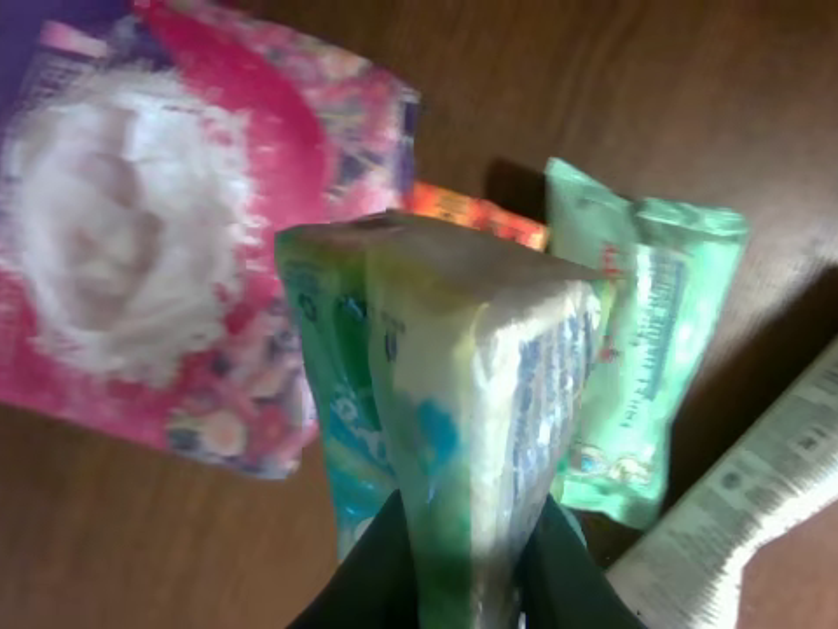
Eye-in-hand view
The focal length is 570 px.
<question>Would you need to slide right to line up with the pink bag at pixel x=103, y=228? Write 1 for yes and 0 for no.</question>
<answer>0</answer>
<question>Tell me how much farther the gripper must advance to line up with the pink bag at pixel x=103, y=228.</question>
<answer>around 7.8 centimetres</answer>
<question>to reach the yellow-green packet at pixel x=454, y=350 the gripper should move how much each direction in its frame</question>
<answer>left by 0.1 centimetres, then up by 4.2 centimetres, then back by 1.8 centimetres</answer>
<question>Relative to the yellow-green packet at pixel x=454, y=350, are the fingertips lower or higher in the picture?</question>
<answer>lower</answer>
